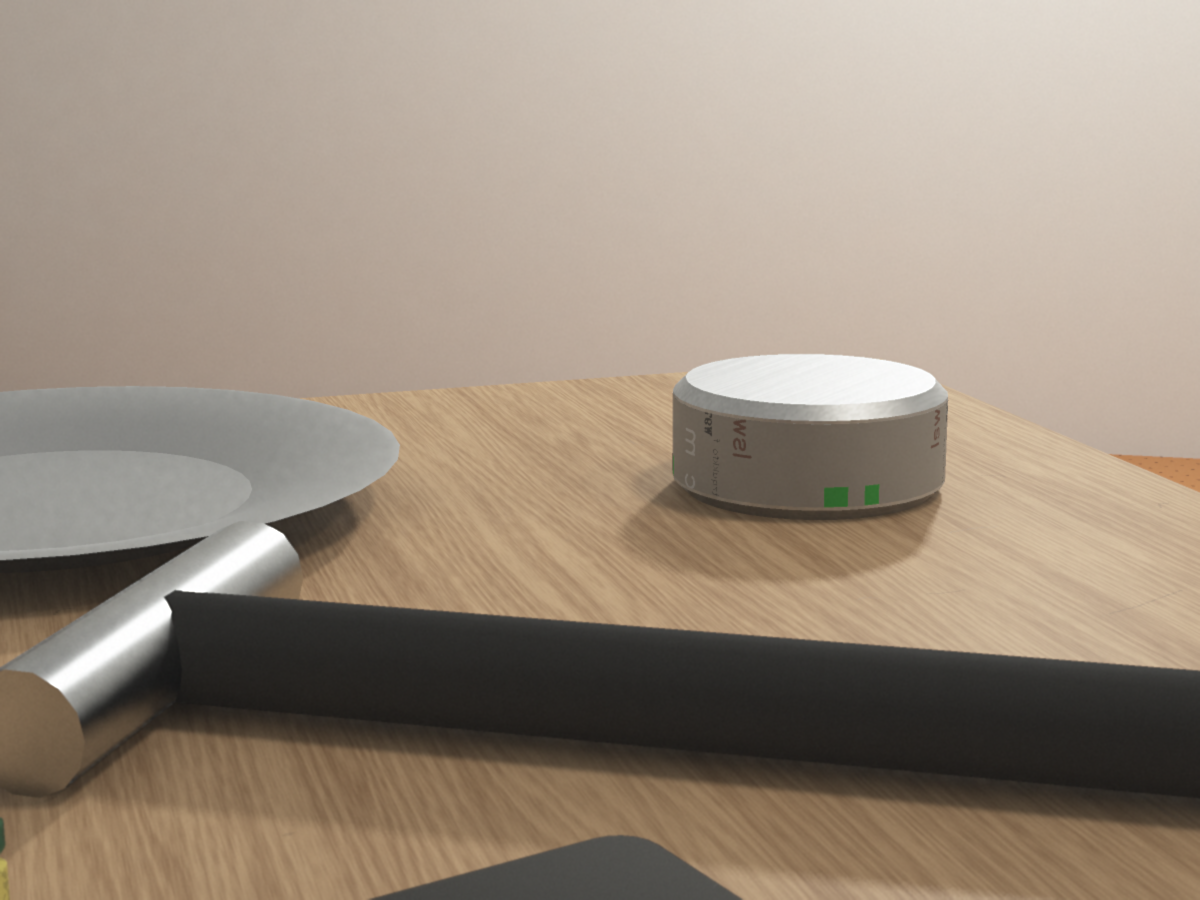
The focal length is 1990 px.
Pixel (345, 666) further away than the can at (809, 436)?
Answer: no
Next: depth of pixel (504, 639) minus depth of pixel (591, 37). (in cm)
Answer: -317.5
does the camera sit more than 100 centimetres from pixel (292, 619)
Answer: no
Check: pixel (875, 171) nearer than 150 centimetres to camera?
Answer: no
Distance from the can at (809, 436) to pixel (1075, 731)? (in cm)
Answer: 20.6
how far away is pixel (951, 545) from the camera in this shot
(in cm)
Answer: 56.2
